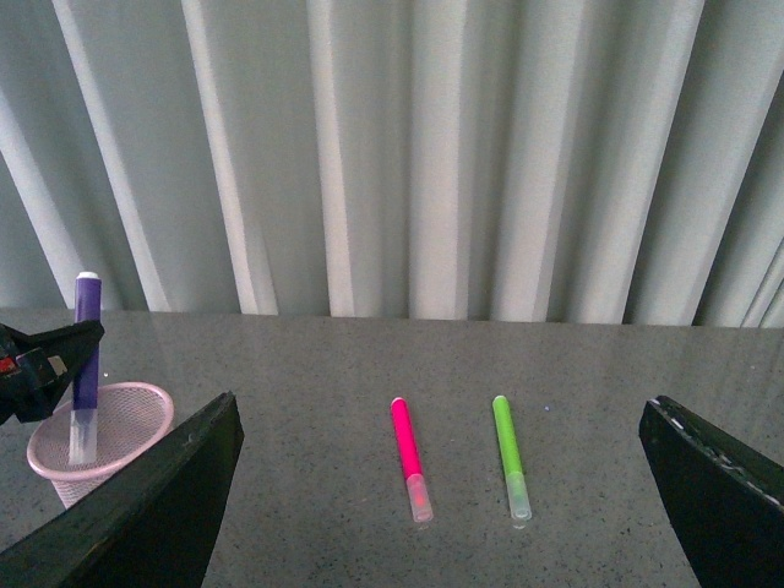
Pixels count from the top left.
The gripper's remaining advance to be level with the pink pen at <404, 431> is 252 millimeters.
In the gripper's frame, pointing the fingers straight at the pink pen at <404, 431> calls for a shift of 2 millimeters to the right and 260 millimeters down.
